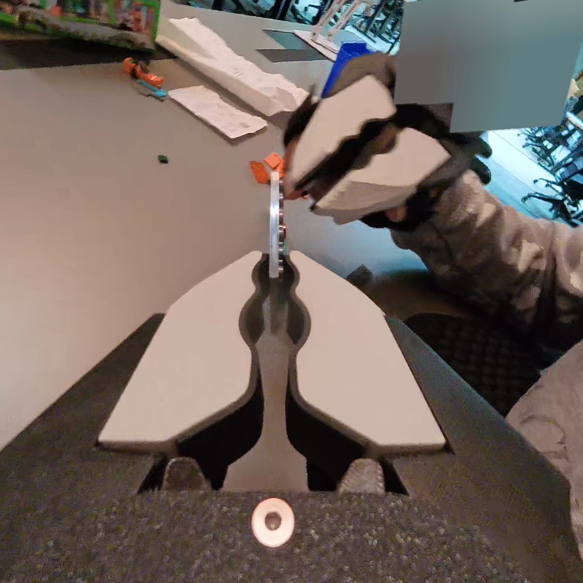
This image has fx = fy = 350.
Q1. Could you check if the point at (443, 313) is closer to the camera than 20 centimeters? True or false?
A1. False.

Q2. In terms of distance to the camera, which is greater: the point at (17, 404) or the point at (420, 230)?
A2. The point at (420, 230).

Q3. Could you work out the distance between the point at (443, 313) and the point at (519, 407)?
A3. ~12.5 centimeters.

